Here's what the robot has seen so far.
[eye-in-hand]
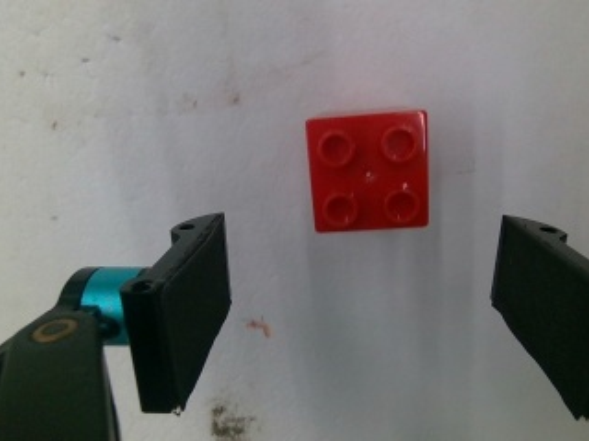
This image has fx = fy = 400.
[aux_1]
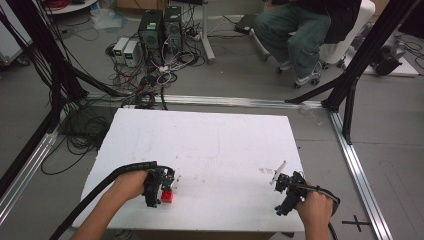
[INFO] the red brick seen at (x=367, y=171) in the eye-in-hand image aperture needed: 3 cm
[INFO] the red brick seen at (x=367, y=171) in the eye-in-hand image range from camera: 11 cm
